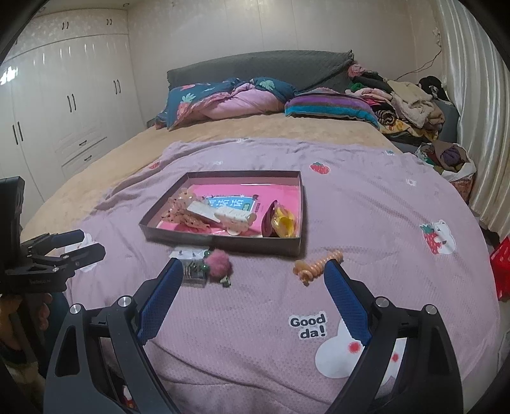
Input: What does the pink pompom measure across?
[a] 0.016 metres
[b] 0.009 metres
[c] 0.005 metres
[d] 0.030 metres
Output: d
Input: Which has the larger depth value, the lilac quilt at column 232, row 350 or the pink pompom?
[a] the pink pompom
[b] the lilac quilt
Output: a
